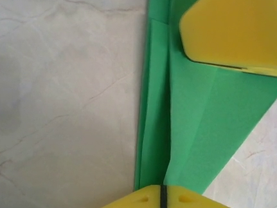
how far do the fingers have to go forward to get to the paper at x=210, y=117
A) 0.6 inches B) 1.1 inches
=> B)
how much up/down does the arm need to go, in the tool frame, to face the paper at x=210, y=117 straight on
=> 0.8 inches up.
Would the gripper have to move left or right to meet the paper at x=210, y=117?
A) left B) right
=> B)
